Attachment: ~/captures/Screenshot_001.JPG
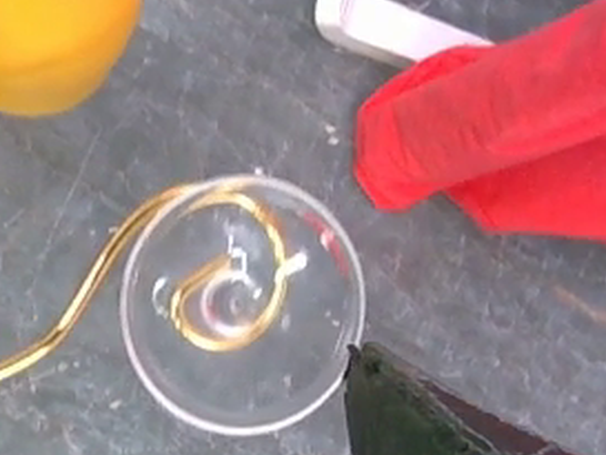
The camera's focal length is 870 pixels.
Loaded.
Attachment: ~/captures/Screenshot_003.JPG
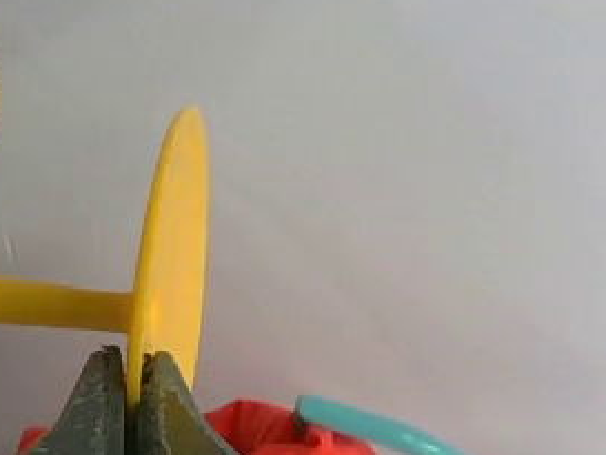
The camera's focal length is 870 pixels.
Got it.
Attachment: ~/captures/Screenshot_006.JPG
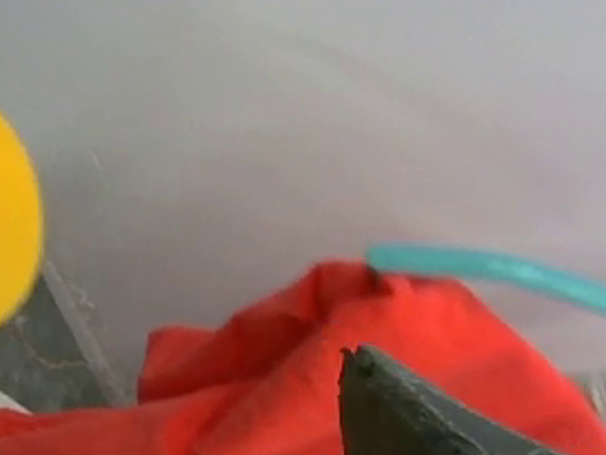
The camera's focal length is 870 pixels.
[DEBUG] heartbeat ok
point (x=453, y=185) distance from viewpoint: 0.53 m.
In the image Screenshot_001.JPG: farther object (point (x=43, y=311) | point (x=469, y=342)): Point (x=469, y=342).
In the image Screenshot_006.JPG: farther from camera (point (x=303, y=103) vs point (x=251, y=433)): Point (x=303, y=103).
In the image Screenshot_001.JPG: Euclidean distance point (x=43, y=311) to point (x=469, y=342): 0.27 m.
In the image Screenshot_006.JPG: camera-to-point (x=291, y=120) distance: 0.55 m.
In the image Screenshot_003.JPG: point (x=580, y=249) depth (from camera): 0.51 m.
